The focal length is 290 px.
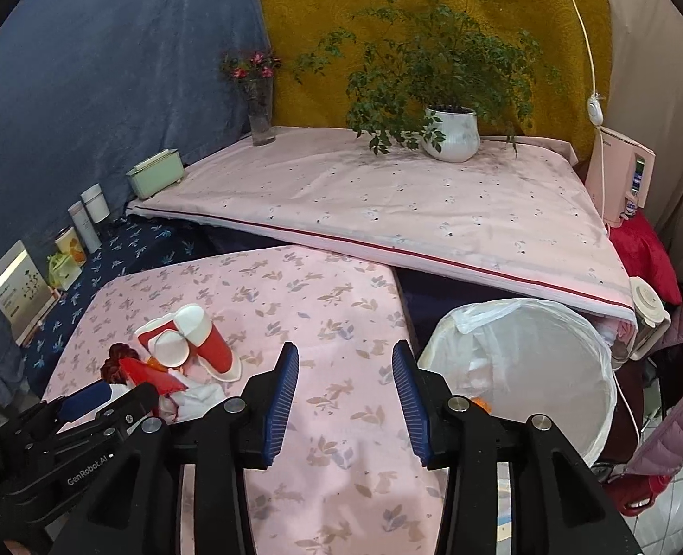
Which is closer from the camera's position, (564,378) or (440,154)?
(564,378)

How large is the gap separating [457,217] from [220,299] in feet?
1.365

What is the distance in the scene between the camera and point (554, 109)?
0.567m

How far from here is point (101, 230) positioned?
0.772 meters

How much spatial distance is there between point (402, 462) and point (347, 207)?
420 millimetres

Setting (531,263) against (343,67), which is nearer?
(531,263)

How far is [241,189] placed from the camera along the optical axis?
0.677 meters

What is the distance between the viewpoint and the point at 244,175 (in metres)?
0.766

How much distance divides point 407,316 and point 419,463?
0.687 ft

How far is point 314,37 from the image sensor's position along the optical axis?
756 mm

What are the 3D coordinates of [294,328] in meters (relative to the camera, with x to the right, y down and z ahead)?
(-0.062, 0.066, 0.369)

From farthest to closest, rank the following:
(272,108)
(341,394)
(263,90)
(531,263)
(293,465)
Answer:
(272,108) → (263,90) → (531,263) → (341,394) → (293,465)

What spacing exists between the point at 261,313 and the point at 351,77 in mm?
551

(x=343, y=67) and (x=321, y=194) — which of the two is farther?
(x=343, y=67)

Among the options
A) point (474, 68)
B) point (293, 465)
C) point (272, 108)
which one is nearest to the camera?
point (293, 465)

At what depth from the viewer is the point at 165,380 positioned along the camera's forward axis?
0.271 metres

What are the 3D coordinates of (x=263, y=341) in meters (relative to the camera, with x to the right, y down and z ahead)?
(-0.101, 0.082, 0.357)

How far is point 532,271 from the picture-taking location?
33.6 cm

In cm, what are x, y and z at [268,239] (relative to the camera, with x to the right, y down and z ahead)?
(-13.9, -7.3, 53.4)

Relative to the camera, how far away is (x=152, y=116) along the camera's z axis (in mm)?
773

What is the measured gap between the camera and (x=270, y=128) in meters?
1.035

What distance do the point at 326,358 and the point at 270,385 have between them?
9.52 inches

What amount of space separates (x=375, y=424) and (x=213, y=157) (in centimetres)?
111.6
